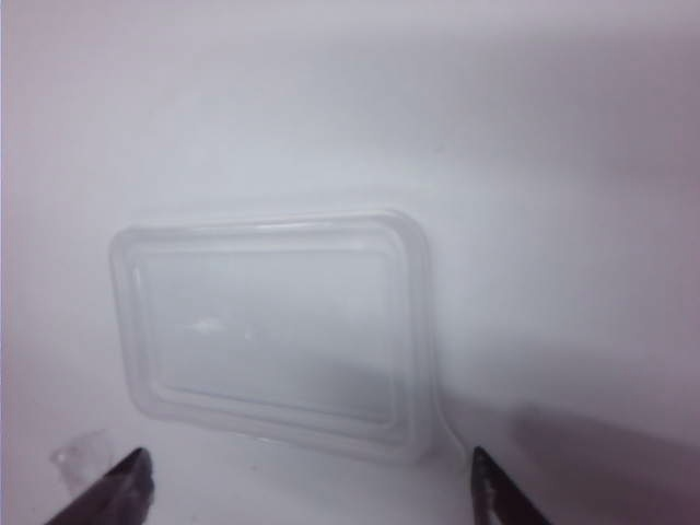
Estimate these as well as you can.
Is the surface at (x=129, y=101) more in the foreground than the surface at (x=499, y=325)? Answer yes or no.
no
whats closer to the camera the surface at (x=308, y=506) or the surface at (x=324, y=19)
the surface at (x=324, y=19)
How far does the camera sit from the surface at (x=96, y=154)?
19.6 centimetres
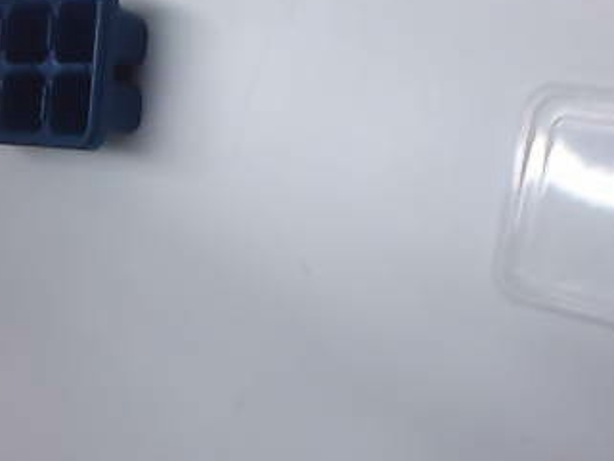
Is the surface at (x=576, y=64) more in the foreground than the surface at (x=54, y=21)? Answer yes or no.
yes
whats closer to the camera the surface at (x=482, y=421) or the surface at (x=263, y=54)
the surface at (x=482, y=421)
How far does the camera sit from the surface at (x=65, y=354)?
40.2 centimetres
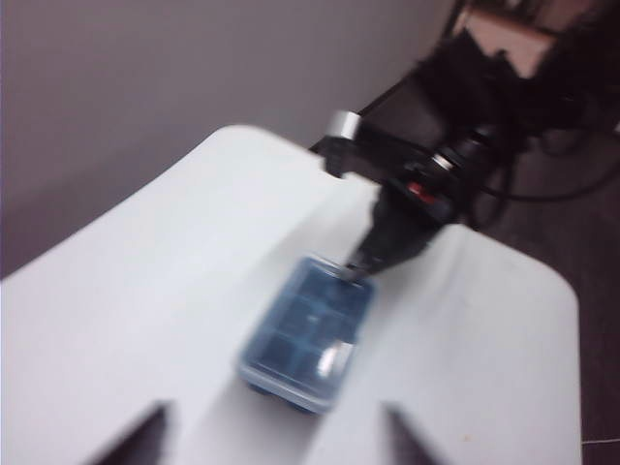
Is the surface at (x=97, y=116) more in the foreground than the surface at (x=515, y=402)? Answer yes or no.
no
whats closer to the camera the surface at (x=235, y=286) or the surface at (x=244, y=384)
the surface at (x=244, y=384)
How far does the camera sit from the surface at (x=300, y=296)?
32.7 centimetres
